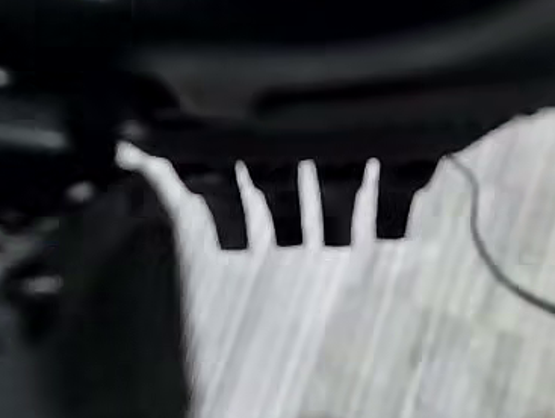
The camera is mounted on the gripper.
Q: How far from the camera would you say the point at (362,252) is?
A: roughly 59.5 cm
Q: Can you tell how far the point at (86,314) is from the camera?
A: roughly 7.9 cm
Q: Tell me: the point at (12,114) or the point at (514,312), which is nearer the camera?
A: the point at (12,114)
Q: From the camera's point of view, is the point at (424,376) or the point at (292,114) farther away?
A: the point at (424,376)
